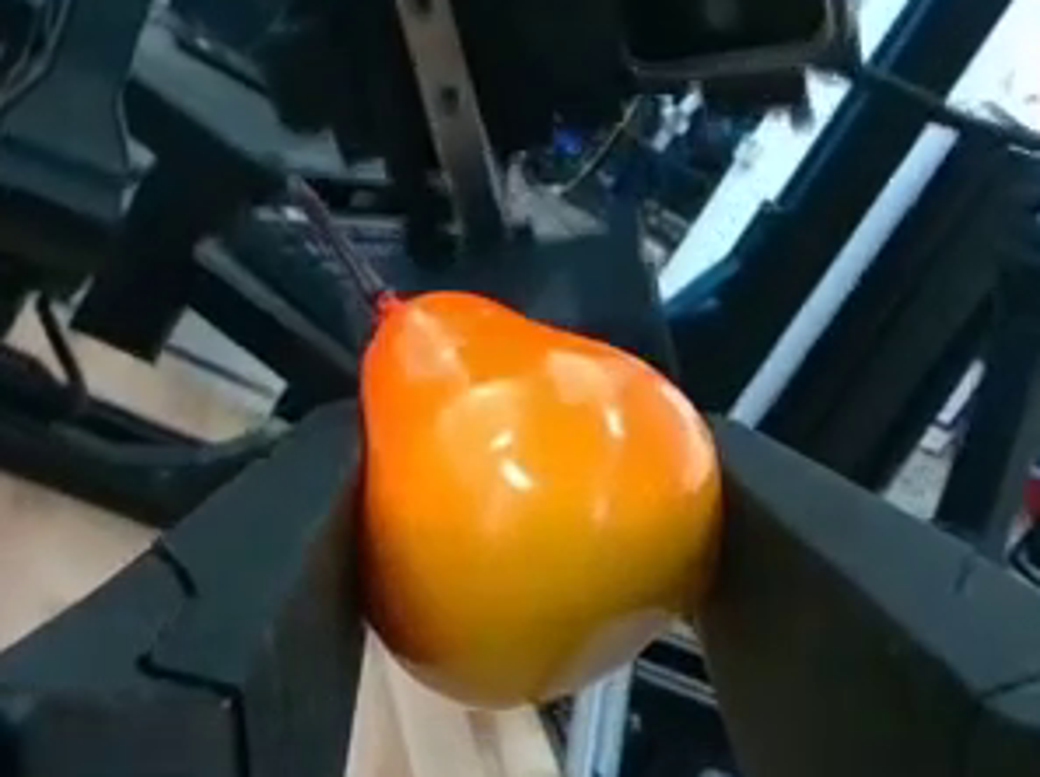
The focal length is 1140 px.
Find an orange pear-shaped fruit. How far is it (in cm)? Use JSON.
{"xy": [541, 509], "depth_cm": 8.2}
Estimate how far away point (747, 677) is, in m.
0.09
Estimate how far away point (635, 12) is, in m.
0.22
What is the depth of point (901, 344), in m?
3.97
